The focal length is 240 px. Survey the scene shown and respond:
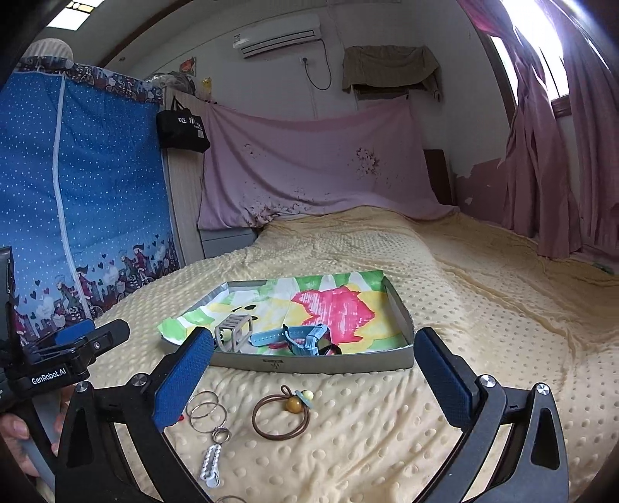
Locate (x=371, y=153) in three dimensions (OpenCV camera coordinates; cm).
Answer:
(46.2, -81.8, 163.7)

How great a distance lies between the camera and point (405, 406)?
18.7cm

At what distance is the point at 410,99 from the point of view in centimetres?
148.1

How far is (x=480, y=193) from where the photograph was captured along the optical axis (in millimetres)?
1191

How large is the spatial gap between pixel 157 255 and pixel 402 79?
6.857 ft

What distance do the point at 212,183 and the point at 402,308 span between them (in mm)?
1681

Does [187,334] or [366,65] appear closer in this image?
[187,334]

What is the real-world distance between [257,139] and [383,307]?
70.17 inches

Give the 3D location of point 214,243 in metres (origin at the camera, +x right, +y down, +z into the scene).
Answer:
(-0.687, -0.127, 1.594)

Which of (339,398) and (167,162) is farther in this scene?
(167,162)

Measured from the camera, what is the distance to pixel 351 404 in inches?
7.93

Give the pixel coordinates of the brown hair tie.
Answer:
(280, 416)

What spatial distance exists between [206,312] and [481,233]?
3.803 feet

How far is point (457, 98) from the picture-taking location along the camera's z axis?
1110 millimetres

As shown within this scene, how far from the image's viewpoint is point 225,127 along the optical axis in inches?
66.25

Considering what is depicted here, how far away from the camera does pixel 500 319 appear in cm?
36.3

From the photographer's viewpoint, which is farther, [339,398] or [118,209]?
[118,209]

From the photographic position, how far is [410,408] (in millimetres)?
183
